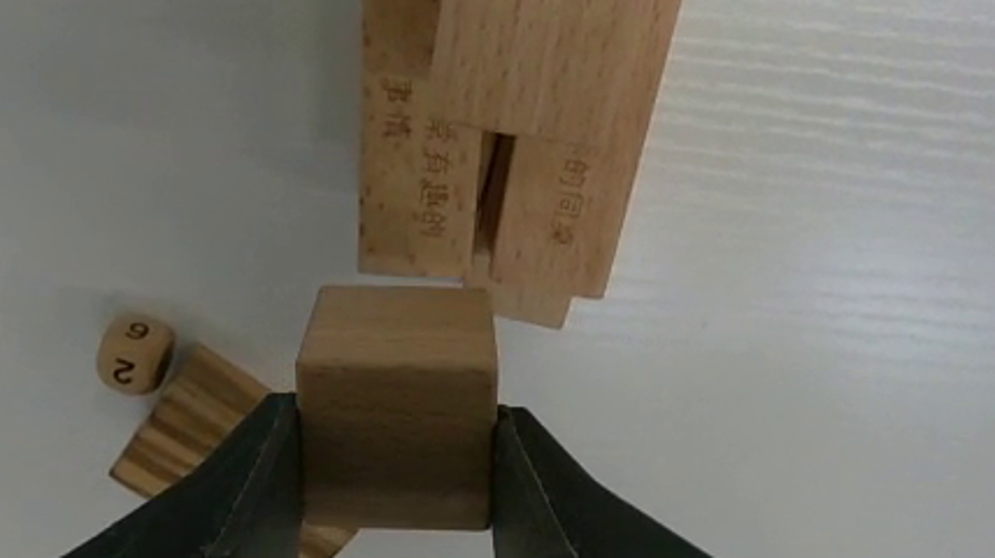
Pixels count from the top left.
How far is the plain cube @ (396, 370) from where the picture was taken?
13.0cm.

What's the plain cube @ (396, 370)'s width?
2.8cm.

